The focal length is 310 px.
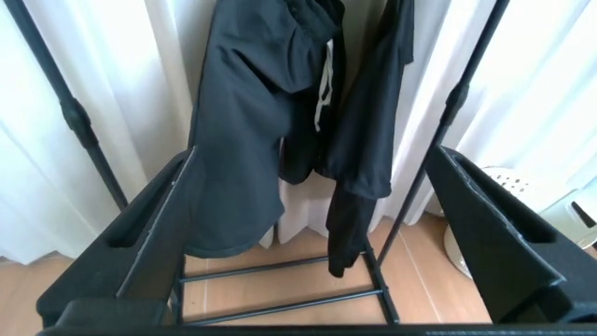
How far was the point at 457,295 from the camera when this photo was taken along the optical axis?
1157mm

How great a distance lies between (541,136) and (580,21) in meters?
0.45

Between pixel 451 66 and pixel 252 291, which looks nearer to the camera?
pixel 451 66

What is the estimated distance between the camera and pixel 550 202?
1.17 metres

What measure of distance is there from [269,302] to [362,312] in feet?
1.12

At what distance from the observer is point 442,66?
76.0 centimetres

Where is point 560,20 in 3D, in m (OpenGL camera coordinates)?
(0.611, 0.341, -0.705)

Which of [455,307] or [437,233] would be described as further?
[437,233]

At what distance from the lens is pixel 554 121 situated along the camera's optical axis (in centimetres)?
99.4

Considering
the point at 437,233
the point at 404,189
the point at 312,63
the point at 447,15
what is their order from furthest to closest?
the point at 437,233 → the point at 404,189 → the point at 447,15 → the point at 312,63

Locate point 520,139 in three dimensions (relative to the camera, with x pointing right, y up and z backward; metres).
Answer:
(0.775, 0.098, -1.049)

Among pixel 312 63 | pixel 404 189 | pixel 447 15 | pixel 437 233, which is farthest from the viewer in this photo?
pixel 437 233

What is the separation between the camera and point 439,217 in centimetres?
142.6

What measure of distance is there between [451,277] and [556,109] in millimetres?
700

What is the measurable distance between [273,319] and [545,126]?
3.713ft

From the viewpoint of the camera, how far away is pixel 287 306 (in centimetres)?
111.3

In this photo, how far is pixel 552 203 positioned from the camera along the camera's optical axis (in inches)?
45.82

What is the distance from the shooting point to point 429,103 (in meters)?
0.85

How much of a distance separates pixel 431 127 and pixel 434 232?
0.67 m

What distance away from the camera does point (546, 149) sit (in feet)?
3.60

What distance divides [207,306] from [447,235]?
1.00 m

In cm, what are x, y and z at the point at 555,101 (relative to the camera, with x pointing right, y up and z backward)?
(79.3, 20.3, -92.7)

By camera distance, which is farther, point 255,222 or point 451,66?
point 451,66
